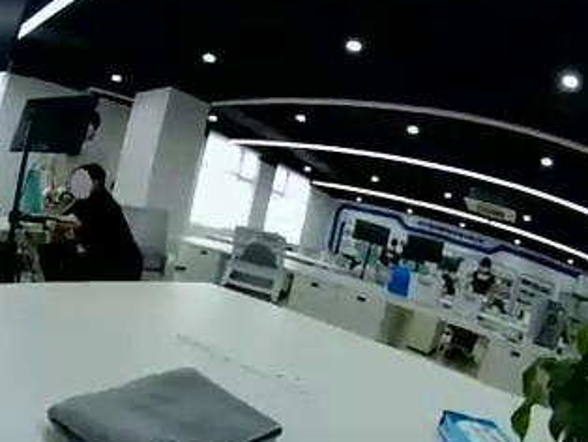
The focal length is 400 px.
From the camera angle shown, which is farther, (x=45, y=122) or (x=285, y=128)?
(x=285, y=128)

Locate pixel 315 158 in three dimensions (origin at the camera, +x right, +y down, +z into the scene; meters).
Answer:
(0.347, -0.982, 6.111)

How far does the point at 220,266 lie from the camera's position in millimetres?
3224

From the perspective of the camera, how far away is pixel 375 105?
13.451 ft

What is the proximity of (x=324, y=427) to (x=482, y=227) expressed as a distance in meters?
6.299

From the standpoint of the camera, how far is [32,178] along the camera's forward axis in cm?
170.9

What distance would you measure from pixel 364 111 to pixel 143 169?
2615 mm

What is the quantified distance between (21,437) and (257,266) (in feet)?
9.164

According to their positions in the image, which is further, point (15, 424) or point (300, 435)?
point (300, 435)

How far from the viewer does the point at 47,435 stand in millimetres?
279

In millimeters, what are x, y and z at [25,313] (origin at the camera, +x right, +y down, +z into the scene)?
(-500, 148, 601)

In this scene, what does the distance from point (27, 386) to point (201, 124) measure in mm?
4373

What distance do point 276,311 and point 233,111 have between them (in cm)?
438.1

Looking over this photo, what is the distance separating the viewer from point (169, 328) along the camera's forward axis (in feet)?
2.478

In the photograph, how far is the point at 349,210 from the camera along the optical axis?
6406 mm

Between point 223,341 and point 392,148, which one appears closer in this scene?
point 223,341

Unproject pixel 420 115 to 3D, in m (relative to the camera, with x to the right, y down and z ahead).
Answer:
(1.457, -1.277, 4.323)

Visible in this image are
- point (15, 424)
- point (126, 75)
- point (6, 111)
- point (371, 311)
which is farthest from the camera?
point (126, 75)

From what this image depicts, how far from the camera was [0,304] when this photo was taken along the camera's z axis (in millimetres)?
616

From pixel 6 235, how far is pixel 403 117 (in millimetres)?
4149

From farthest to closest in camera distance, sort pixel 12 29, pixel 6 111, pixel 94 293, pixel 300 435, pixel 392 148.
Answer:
pixel 392 148 > pixel 6 111 > pixel 94 293 > pixel 12 29 > pixel 300 435

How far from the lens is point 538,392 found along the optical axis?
0.491m

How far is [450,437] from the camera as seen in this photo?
50.9 centimetres
